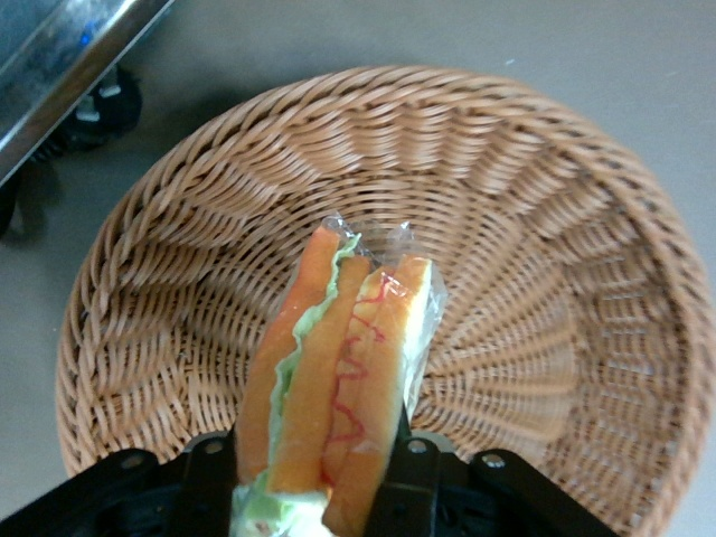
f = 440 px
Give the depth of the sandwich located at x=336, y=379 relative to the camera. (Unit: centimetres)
Looks like 12.3 cm.
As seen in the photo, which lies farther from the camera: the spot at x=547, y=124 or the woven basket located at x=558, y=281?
I'd go with the woven basket located at x=558, y=281.
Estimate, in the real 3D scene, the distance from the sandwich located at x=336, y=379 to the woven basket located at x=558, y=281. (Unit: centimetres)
15.6 cm or so.
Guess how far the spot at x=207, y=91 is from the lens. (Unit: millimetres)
About 211 mm from the camera.
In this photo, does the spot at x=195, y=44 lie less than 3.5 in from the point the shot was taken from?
No.
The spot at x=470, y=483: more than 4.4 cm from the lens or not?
Yes.
